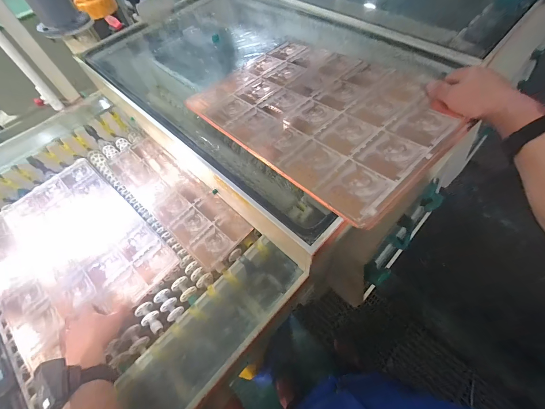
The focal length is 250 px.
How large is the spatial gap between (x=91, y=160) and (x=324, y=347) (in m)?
1.264

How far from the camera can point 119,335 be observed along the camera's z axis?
525mm

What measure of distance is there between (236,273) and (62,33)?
0.902 m

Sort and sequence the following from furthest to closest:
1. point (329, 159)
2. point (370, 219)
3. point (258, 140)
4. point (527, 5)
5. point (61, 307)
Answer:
point (527, 5)
point (61, 307)
point (258, 140)
point (329, 159)
point (370, 219)

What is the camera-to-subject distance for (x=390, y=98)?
0.451 meters

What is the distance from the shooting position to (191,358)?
0.459 m

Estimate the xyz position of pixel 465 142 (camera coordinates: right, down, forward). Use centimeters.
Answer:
(64.8, -20.6, 82.5)

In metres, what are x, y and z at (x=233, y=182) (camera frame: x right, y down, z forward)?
(-0.076, -0.043, 0.474)

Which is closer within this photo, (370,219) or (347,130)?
(370,219)

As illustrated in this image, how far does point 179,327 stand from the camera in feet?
1.527

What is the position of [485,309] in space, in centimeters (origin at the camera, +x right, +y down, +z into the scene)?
(90.1, 44.2, 104.1)

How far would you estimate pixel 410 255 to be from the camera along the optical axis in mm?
1229

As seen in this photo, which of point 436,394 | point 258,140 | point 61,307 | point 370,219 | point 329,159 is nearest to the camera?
point 370,219

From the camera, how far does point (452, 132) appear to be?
38.2 cm

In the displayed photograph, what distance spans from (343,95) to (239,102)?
225mm

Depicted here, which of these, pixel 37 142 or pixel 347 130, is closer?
pixel 347 130

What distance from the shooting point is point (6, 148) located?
27.62 inches

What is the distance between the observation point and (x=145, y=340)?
1.733 ft

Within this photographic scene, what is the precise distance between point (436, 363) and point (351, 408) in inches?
45.90

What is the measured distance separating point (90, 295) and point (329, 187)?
1.884ft

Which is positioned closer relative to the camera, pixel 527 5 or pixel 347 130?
pixel 347 130

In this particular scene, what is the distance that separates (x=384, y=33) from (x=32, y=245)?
1.083m

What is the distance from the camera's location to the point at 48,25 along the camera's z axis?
2.377 ft
